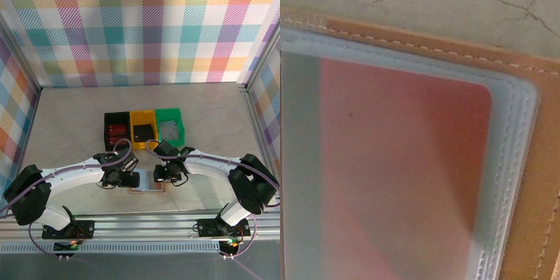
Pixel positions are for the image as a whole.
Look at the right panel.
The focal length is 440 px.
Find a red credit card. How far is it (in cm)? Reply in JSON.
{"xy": [402, 183], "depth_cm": 9.8}
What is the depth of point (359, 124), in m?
0.096
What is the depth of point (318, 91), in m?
0.095
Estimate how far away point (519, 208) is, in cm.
9.6
